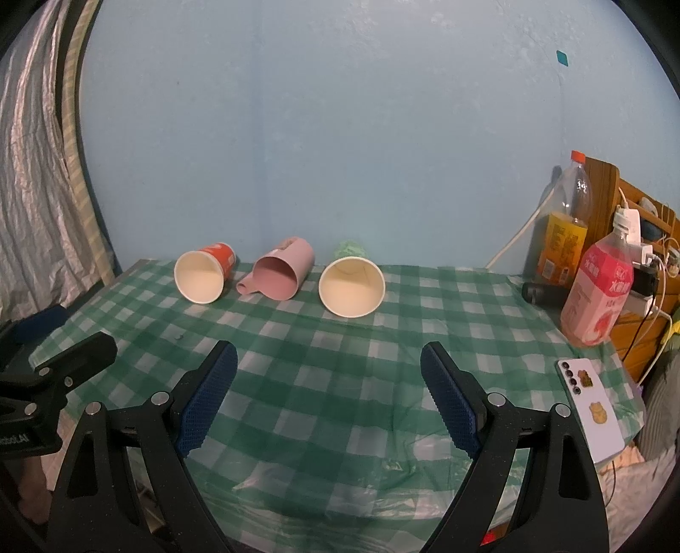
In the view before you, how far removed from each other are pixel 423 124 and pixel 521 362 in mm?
369

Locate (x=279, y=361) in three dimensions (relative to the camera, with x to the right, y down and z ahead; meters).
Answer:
(-0.057, 0.096, 0.284)

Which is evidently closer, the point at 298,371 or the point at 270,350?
the point at 298,371

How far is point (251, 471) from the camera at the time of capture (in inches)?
6.58

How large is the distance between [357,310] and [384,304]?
0.048 metres

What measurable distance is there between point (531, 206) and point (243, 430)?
55.6 centimetres

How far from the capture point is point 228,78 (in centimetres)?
33.5

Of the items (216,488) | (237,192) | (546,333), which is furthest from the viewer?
(237,192)

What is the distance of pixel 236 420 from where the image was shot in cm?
21.2

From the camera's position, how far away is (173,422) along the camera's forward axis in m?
0.059

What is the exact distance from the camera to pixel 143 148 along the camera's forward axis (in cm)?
41.1

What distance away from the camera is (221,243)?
1.473ft

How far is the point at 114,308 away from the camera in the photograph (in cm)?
35.9

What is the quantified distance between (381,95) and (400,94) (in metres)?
0.030

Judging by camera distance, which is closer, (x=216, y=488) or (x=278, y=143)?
(x=216, y=488)

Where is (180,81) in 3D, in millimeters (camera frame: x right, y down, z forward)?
(-287, -375, 337)

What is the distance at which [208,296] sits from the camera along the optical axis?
0.389 meters

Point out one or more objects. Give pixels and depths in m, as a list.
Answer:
- worktop [340, 365]: 0.278 m
- green cup [352, 286]: 0.390 m
